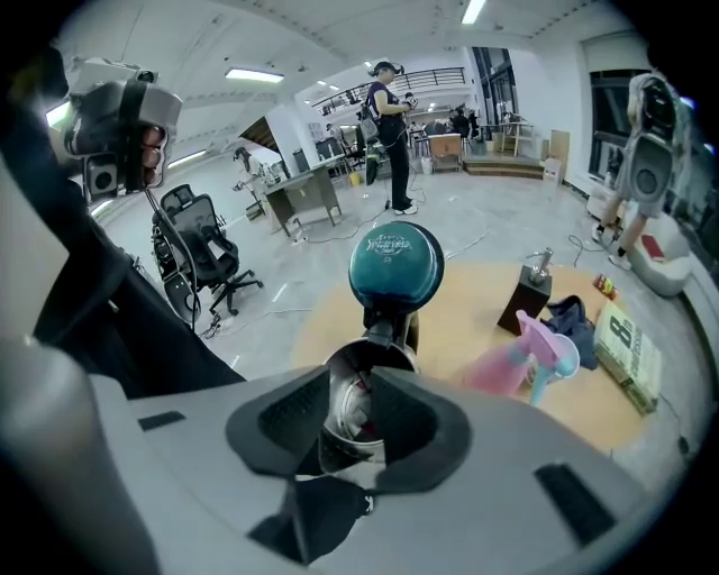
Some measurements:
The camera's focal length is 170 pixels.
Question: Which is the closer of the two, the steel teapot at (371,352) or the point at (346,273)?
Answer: The steel teapot at (371,352).

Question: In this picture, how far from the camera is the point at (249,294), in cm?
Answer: About 160 centimeters.

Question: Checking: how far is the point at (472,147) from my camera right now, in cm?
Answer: About 275 centimeters.

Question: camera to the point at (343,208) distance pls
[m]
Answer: About 2.62 meters.

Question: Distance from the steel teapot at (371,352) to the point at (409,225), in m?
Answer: About 0.12 meters.

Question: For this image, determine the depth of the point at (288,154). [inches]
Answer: About 142 inches.

